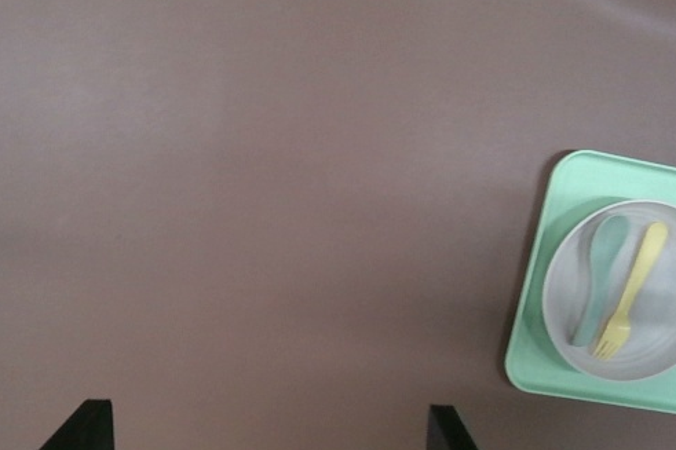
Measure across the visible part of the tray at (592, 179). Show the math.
Actual size ≈ 27.0 cm
Edges: (620, 405), (655, 164)
Size in pixels = √((655 - 620)² + (405 - 164)²) = 244 px
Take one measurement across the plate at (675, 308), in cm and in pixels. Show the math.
Actual size ≈ 19.6 cm
Edges: (632, 201), (632, 380)
Size in pixels = 380 - 201 = 179 px
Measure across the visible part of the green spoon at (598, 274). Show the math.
Actual size ≈ 14.4 cm
Edges: (577, 345), (616, 215)
Size in pixels = √((616 - 577)² + (345 - 215)²) = 136 px
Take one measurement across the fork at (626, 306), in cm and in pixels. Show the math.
Actual size ≈ 15.8 cm
Edges: (603, 359), (663, 223)
Size in pixels = √((663 - 603)² + (359 - 223)²) = 149 px
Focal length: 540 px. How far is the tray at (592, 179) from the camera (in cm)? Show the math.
Depth = focal length · actual size / size in pixels = 540 · 27.0 / 244 = 59.8 cm
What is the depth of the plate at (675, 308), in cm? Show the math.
Depth = focal length · actual size / size in pixels = 540 · 19.6 / 179 = 59.1 cm
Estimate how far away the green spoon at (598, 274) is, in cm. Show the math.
Depth = focal length · actual size / size in pixels = 540 · 14.4 / 136 = 57.2 cm
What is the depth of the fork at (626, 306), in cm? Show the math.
Depth = focal length · actual size / size in pixels = 540 · 15.8 / 149 = 57.3 cm
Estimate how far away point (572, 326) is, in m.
0.568
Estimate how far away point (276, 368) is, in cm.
56.6
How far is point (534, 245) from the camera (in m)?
0.560
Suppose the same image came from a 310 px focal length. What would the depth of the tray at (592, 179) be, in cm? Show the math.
Depth = focal length · actual size / size in pixels = 310 · 27.0 / 244 = 34.3 cm
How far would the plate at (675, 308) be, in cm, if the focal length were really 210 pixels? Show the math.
Depth = focal length · actual size / size in pixels = 210 · 19.6 / 179 = 23.0 cm
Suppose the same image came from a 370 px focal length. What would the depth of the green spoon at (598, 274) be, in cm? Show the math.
Depth = focal length · actual size / size in pixels = 370 · 14.4 / 136 = 39.2 cm
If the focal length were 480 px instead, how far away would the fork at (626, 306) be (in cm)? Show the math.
Depth = focal length · actual size / size in pixels = 480 · 15.8 / 149 = 50.9 cm
